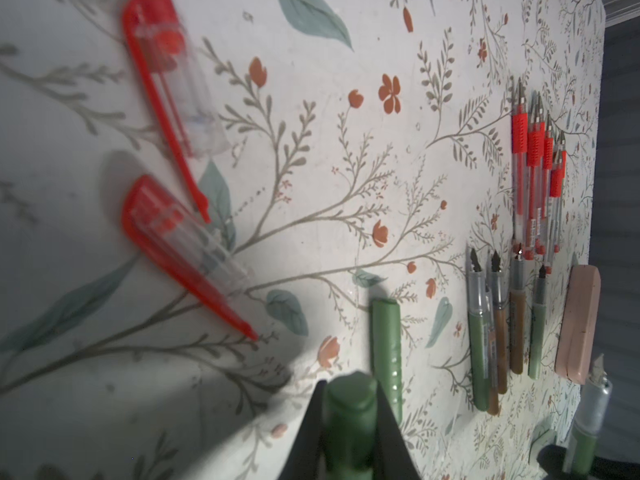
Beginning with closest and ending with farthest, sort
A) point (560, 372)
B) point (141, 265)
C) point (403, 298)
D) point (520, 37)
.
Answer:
point (141, 265), point (403, 298), point (520, 37), point (560, 372)

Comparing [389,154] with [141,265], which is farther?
[389,154]

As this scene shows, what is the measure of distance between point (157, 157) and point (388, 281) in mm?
103

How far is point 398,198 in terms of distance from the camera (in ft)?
0.431

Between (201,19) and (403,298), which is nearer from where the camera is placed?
(201,19)

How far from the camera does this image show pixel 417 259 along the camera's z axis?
0.145 m

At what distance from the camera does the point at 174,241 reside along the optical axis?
7.5 cm

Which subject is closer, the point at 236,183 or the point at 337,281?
the point at 236,183

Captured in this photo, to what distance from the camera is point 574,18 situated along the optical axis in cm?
30.9

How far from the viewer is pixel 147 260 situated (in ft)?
0.241

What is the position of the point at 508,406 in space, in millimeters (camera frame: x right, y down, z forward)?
(190, 156, 258)

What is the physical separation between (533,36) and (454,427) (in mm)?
315

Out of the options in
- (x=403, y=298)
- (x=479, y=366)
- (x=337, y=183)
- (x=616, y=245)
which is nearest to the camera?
(x=337, y=183)

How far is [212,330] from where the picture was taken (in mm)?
84

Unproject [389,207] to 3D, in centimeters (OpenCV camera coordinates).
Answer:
(3.4, -1.5, 12.8)

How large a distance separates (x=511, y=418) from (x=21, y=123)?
1.265 feet

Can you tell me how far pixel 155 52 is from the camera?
6.9 centimetres

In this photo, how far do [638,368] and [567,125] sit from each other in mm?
526

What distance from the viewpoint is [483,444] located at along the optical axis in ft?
0.733

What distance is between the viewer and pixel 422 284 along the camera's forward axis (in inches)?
5.90

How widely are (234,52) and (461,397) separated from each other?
0.762 ft

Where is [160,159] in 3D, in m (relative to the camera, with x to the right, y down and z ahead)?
(-0.040, -0.019, 0.073)

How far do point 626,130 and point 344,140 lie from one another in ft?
2.305
